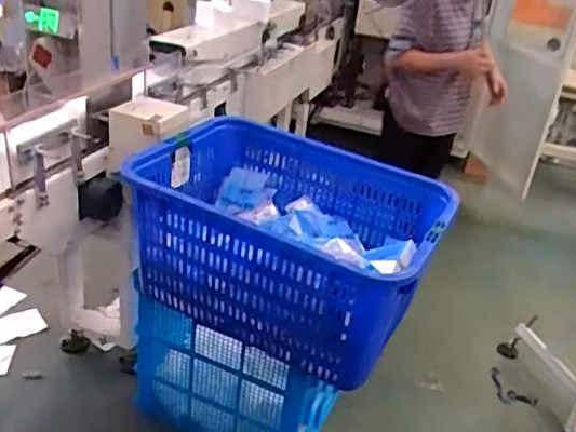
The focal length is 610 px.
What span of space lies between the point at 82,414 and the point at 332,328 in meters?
1.02

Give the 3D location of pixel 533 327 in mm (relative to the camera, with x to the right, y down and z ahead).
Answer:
(930, 424, 2321)

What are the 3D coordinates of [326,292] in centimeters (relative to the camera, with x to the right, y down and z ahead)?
(8.0, 15.6, 125.2)

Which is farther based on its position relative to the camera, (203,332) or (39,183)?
(203,332)

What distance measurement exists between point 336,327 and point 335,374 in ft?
0.49

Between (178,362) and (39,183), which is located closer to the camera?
(39,183)

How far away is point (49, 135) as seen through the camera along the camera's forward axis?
4.822 ft

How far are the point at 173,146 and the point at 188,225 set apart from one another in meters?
0.30

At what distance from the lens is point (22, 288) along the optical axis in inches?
96.61

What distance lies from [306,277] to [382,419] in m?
0.98

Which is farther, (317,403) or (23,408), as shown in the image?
(23,408)

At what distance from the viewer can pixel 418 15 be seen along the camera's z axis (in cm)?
213.3

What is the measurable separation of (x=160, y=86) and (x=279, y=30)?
3.376 feet

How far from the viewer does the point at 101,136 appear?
1.57 meters

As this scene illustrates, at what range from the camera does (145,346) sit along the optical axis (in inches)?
75.51

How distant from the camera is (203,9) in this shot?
7.264 feet

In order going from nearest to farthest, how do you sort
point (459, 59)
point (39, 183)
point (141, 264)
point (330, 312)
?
point (330, 312)
point (39, 183)
point (141, 264)
point (459, 59)

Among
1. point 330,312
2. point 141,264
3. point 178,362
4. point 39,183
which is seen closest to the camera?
point 330,312

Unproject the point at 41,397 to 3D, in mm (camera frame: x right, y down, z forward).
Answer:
(-775, 573, 1925)

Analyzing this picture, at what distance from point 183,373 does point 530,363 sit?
1298 mm

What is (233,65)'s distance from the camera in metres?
2.34

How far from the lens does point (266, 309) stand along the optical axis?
53.75 inches

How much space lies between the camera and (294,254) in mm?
1227
